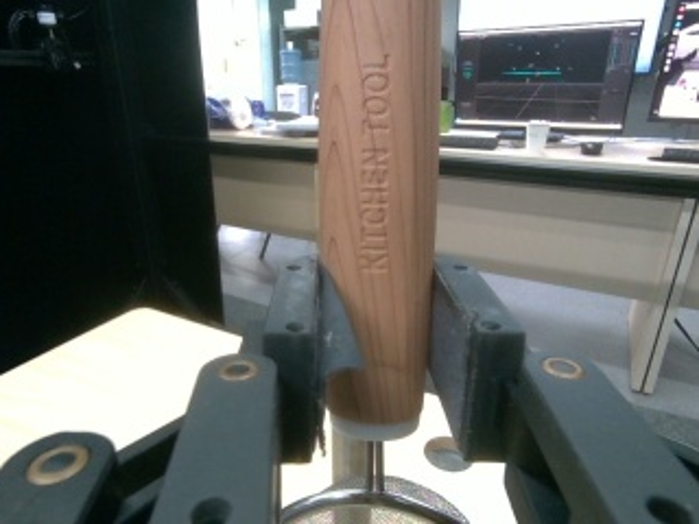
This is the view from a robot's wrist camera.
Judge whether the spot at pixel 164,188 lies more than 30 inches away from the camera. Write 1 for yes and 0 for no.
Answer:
1
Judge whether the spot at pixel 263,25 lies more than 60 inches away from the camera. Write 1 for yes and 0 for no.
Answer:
1
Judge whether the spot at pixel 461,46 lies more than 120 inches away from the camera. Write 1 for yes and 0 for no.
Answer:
0
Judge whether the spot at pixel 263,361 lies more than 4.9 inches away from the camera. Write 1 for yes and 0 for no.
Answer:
0
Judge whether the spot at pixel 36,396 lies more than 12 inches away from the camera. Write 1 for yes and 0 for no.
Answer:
1
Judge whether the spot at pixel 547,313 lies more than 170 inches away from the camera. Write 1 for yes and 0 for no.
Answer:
0
